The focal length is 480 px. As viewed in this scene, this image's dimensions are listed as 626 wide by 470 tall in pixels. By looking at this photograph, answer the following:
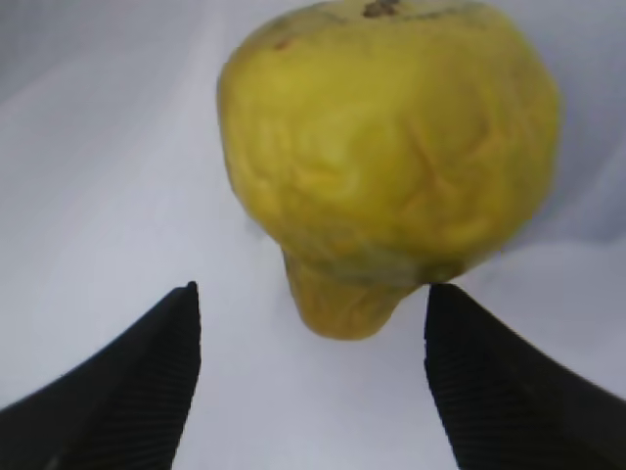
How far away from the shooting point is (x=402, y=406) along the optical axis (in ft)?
0.538

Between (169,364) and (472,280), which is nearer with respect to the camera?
(169,364)

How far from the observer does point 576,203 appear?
0.144 meters

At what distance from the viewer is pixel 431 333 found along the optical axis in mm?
114

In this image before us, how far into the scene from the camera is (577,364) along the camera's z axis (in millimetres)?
149

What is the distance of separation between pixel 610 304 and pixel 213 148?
0.137 meters

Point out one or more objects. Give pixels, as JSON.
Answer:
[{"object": "pear", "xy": [386, 162]}]

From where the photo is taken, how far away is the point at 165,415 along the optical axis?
3.78 inches

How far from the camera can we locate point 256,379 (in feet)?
0.584

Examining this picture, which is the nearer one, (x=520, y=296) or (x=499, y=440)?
(x=499, y=440)

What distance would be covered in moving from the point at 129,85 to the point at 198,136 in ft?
0.103

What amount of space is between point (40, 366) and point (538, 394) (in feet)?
0.655

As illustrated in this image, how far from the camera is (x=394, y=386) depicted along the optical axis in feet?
0.537

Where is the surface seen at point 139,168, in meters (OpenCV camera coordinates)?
(-0.065, -0.018, 0.177)

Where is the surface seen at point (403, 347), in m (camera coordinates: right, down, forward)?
(0.030, 0.044, 0.162)

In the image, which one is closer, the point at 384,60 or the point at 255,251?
the point at 384,60

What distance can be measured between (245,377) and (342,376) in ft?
0.122

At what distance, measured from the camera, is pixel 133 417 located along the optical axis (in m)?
0.079
